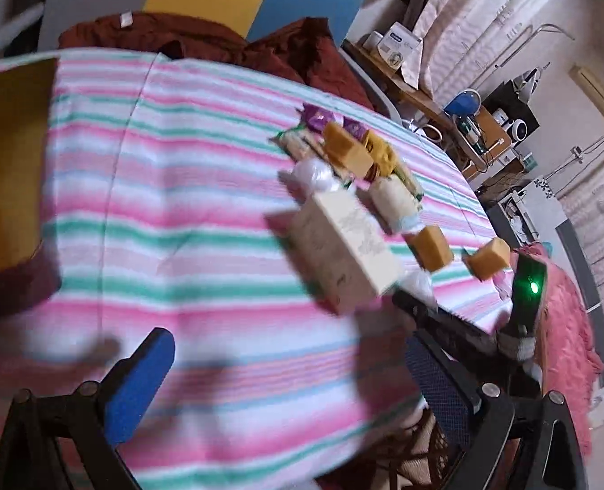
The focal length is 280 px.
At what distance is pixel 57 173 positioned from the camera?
16.1cm

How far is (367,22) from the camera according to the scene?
1058 mm

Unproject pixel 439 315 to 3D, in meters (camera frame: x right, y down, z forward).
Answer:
(0.114, 0.058, 0.201)

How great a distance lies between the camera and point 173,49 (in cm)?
53.6

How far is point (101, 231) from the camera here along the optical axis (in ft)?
0.541

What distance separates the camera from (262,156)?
0.992ft

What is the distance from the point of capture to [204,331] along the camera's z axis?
0.175 m

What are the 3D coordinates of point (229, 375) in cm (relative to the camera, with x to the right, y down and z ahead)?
(-4.8, 8.9, 16.6)

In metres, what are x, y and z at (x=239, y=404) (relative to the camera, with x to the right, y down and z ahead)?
(-0.041, 0.108, 0.158)

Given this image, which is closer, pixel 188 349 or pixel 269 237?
pixel 188 349

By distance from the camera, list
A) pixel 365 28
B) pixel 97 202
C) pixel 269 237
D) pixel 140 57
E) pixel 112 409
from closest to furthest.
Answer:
pixel 112 409
pixel 97 202
pixel 269 237
pixel 140 57
pixel 365 28

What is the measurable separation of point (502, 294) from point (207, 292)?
59.7cm

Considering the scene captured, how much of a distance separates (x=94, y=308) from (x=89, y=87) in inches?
11.26

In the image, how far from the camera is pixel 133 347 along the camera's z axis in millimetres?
143

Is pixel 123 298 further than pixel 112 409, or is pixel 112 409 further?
pixel 123 298

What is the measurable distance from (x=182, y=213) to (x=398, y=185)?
273mm

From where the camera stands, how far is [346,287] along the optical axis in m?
0.222

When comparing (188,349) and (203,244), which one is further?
(203,244)

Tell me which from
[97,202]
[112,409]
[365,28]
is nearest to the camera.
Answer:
[112,409]

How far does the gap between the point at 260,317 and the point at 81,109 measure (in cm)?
29.4

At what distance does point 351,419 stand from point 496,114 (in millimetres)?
2622

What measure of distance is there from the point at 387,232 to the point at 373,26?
1.399 meters

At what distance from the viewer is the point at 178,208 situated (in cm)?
21.7
